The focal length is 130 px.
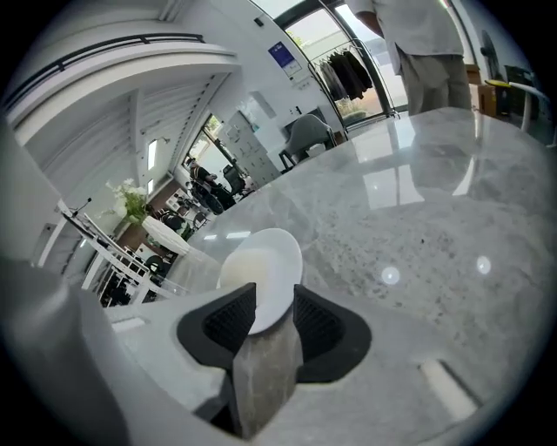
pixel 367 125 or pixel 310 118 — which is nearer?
pixel 310 118

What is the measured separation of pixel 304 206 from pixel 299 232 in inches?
2.15

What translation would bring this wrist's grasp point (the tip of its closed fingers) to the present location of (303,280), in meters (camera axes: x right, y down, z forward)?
(0.038, 0.013, 0.032)

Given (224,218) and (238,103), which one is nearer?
(224,218)

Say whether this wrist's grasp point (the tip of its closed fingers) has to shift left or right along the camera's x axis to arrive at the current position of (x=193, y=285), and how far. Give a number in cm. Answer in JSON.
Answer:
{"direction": "left", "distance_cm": 19.8}

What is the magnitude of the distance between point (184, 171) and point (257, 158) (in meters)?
3.94

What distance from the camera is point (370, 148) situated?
0.21 meters

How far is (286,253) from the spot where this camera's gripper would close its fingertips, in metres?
0.06

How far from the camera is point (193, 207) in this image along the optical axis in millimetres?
5161

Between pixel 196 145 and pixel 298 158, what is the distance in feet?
12.33

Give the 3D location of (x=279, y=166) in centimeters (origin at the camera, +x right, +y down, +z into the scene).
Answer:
(9.0, -119.0, 270.2)

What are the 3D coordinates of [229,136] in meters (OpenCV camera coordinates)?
(-1.035, -1.921, 2.554)

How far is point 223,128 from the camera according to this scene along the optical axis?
7.978 feet

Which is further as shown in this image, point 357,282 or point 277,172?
point 277,172

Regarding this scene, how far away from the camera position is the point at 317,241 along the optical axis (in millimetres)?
161

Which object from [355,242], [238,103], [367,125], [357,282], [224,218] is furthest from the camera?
[238,103]

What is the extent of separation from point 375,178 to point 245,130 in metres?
2.96

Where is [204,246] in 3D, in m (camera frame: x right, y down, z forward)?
(-0.241, 0.081, 0.408)

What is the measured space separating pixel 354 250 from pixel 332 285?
0.140 feet

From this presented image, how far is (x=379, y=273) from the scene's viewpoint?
0.10 meters

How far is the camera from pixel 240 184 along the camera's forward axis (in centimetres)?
351.0

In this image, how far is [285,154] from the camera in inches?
47.81

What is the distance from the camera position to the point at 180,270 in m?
0.41

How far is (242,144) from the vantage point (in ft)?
8.63

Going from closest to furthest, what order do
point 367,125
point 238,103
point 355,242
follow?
point 355,242 → point 367,125 → point 238,103

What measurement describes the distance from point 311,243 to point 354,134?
2935mm

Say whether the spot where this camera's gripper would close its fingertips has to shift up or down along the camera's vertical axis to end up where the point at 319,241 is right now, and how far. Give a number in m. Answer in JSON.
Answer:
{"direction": "up", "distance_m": 0.029}
